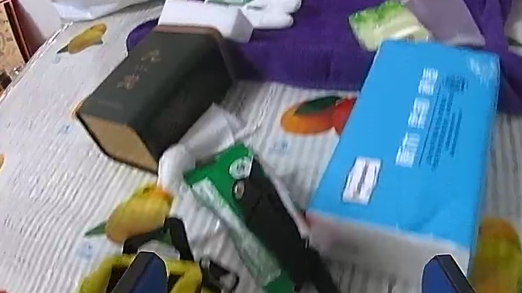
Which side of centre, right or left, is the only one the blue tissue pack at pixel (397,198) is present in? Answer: right
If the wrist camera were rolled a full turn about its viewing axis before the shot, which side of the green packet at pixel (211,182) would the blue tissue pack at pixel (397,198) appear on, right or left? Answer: right
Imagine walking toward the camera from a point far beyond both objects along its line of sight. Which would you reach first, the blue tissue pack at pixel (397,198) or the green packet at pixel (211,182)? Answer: the green packet
